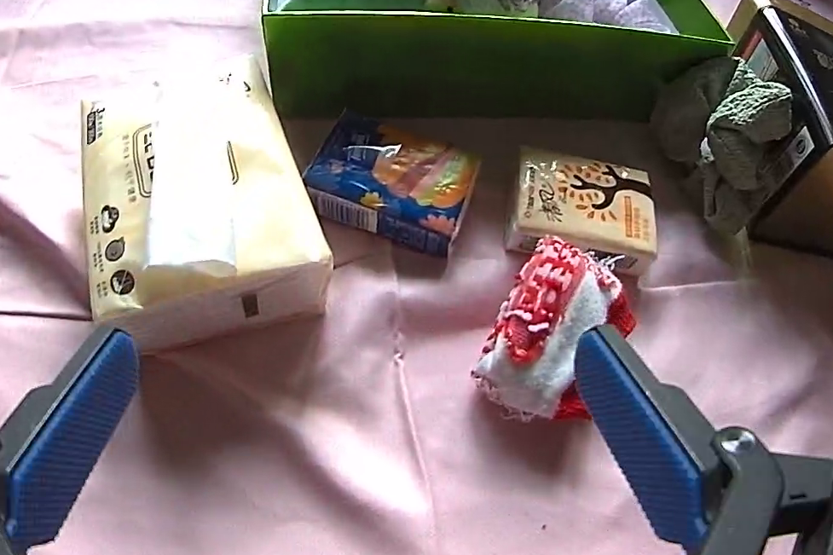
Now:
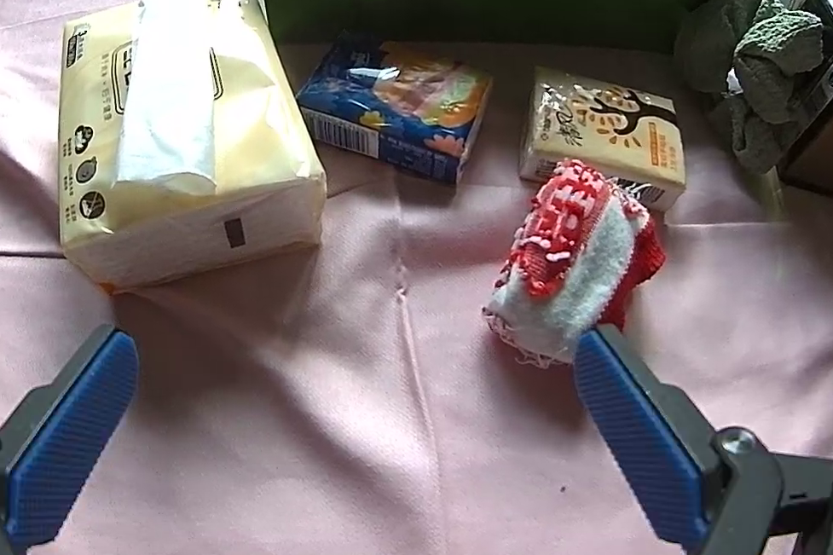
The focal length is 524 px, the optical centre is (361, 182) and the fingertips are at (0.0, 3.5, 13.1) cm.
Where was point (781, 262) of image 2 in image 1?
[748, 316]
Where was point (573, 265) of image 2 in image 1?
[552, 334]
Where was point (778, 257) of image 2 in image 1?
[745, 311]
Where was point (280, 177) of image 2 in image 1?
[294, 261]
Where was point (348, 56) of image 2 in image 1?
[349, 137]
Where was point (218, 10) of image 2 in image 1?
[227, 90]
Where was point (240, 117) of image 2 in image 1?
[255, 203]
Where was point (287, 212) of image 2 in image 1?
[298, 288]
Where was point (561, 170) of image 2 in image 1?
[542, 249]
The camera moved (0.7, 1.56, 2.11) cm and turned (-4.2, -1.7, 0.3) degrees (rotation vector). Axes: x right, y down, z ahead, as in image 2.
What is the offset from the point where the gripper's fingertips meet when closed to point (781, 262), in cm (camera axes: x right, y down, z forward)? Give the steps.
In image 1: (748, 316)
Lens distortion: too large to triangulate
Depth ≈ 19.5 cm
Right of the camera ≈ 20.8 cm
Down from the camera ≈ 3.9 cm
From the fingertips = (right, down, depth) - fingertips = (20.8, 3.9, 19.5) - (0.0, 3.5, 13.1) = (20.8, 0.4, 6.4) cm
If I closed now, would that point be between the fingertips? no
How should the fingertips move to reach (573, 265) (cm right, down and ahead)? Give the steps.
In image 1: (552, 334)
Lens distortion: too large to triangulate
Depth ≈ 16.0 cm
Right of the camera ≈ 6.9 cm
Down from the camera ≈ 2.7 cm
From the fingertips = (right, down, depth) - fingertips = (6.9, 2.7, 16.0) - (0.0, 3.5, 13.1) = (6.9, -0.8, 2.9) cm
If I closed now, would that point be between the fingertips? no
